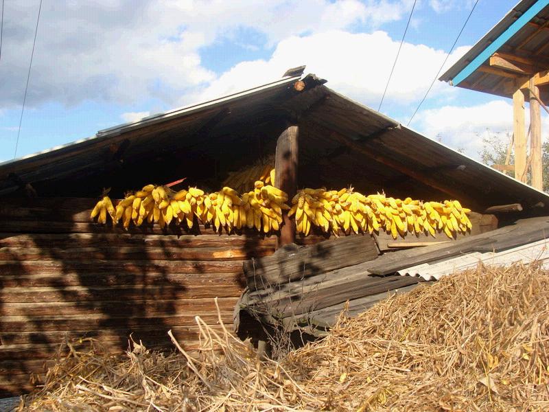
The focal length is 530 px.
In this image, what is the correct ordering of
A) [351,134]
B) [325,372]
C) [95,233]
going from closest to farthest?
[325,372]
[95,233]
[351,134]

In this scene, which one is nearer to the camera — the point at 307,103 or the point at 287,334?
the point at 287,334

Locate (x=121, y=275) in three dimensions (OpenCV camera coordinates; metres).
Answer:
(-1.80, 0.82, 6.23)

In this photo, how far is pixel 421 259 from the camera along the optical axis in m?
6.09

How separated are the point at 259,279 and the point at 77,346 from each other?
7.22ft

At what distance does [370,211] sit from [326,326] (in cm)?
245

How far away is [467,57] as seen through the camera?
8.45m

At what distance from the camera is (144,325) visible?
6.29 meters

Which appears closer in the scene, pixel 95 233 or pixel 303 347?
pixel 303 347

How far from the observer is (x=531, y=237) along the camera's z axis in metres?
6.53

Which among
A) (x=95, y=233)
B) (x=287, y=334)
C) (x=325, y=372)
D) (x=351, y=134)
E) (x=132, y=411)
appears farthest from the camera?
(x=351, y=134)

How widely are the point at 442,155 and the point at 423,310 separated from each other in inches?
120

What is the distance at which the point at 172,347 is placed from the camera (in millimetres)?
6418

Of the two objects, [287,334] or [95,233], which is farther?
[95,233]

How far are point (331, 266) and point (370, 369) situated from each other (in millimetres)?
2469

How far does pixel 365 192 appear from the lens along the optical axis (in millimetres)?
9039

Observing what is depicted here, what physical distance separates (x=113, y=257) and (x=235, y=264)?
1472mm

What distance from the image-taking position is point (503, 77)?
8.77 meters

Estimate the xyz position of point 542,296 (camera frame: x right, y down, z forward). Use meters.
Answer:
(2.14, 0.72, 4.23)

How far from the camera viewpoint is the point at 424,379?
385 cm

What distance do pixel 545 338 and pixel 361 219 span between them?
3390mm

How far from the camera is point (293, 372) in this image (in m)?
3.99

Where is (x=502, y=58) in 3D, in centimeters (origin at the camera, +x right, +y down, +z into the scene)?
(349, -225, 812)
